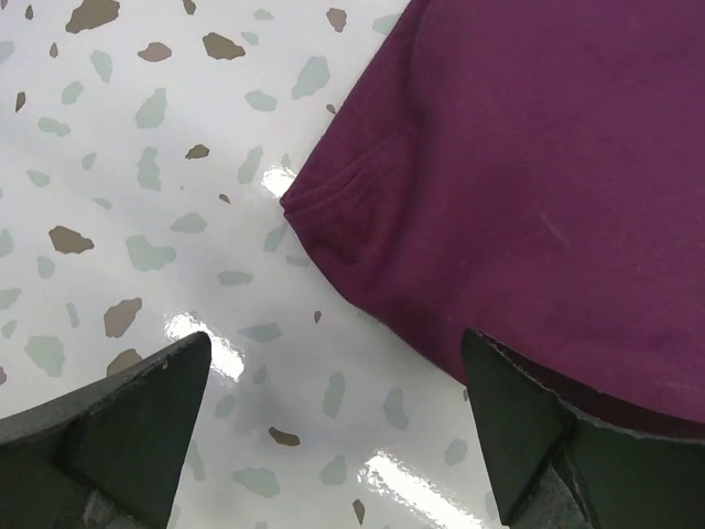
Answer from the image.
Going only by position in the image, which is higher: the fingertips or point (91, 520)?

The fingertips.

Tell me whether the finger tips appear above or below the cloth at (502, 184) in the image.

Below.

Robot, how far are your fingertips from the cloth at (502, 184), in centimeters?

About 9.5 cm.

